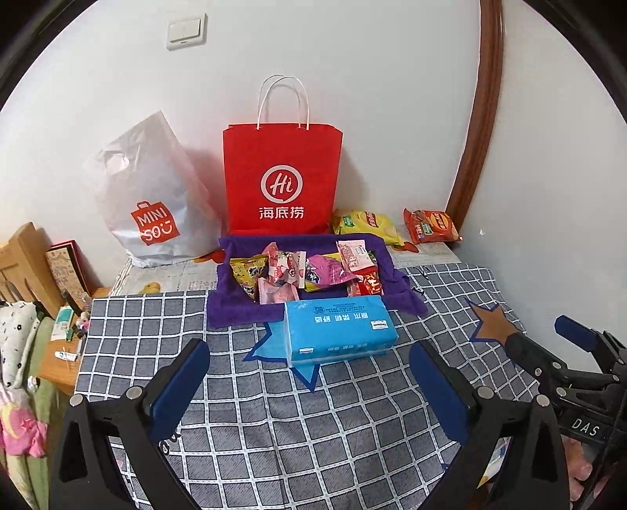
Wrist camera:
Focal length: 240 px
From the lens, the point at (153, 295) is about 38.3 centimeters away.
Looking through the camera, the point at (460, 161) is about 59.8 centimeters away.
The point at (203, 317) is farther from the camera than the point at (438, 441) by 13.1 centimeters.
The z-distance from the camera to the point at (235, 379) is 30.6 centimeters.
The estimated depth of the point at (392, 160) from the camera is 57.5 centimeters.
The segment joining the point at (235, 379) and the point at (153, 295) has a length of 23.1 centimeters.
Measured from the camera, the point at (208, 463) is 20.5 centimeters away.
Taking depth into account, the point at (203, 317) and the point at (392, 160) are 58.9 centimeters apart.
